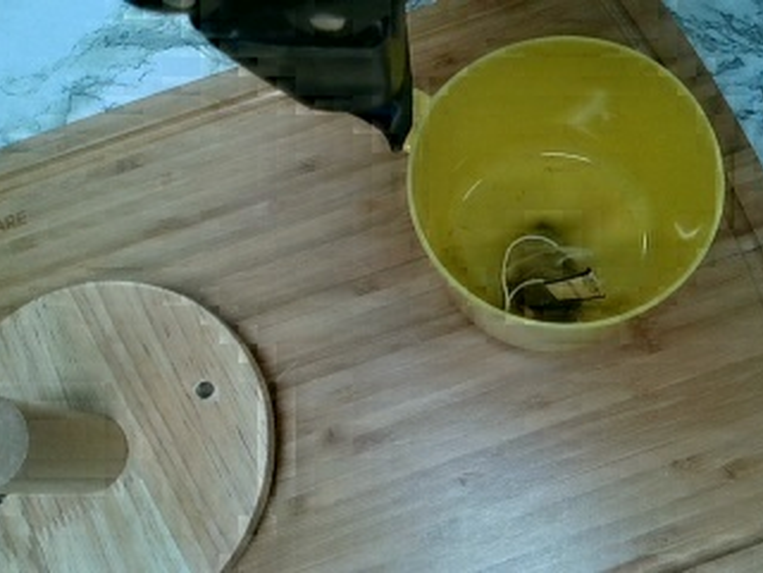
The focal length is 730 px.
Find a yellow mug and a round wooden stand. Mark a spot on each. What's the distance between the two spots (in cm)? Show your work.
Yellow mug: at (563, 137), depth ≈ 31.5 cm
Round wooden stand: at (106, 473), depth ≈ 27.9 cm
Difference across the image ≈ 22.4 cm
Depth difference = 31.5 - 27.9 = 3.6 cm
Total distance = √(difference across the image² + depth difference²) = √(22.4² + 3.6²) = 22.7 cm
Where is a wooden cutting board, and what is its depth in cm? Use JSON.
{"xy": [659, 452], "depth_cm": 30.3}
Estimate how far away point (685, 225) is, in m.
0.28
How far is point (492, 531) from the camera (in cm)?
29.9
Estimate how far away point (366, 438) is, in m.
0.31
